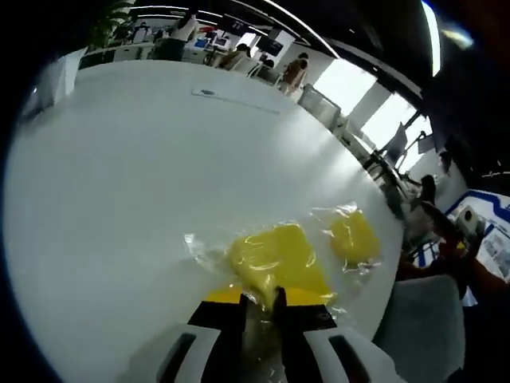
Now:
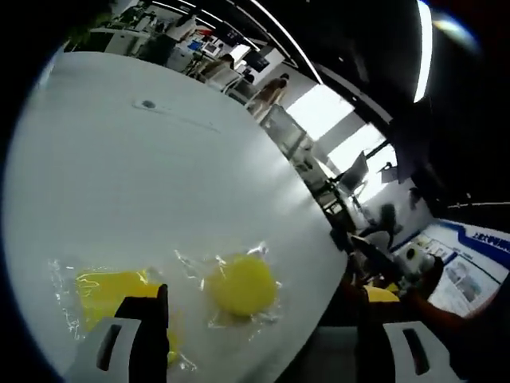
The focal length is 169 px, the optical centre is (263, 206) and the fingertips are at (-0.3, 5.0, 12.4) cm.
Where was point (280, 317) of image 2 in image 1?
[379, 264]
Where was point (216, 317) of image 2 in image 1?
[346, 263]
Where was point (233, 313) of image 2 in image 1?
[352, 259]
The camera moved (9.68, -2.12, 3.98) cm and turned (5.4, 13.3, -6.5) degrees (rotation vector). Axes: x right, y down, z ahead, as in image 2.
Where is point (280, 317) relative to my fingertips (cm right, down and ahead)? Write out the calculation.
Same point in image 1: (379, 264)
Lens distortion: too large to triangulate
Estimated depth ≈ 22.1 cm
Right of the camera ≈ 2.7 cm
Down from the camera ≈ 17.3 cm
From the fingertips = (right, down, depth) − fingertips = (2.7, 17.3, 22.1) − (-0.3, 5.0, 12.4) = (3.0, 12.3, 9.7) cm
If I closed now, would that point be between the fingertips? no
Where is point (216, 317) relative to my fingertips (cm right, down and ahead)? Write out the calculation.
Same point in image 1: (346, 263)
Lens distortion: too large to triangulate
Estimated depth ≈ 15.8 cm
Right of the camera ≈ -5.4 cm
Down from the camera ≈ 12.6 cm
From the fingertips = (right, down, depth) − fingertips = (-5.4, 12.6, 15.8) − (-0.3, 5.0, 12.4) = (-5.1, 7.6, 3.4) cm
If I closed now, would that point be between the fingertips? no
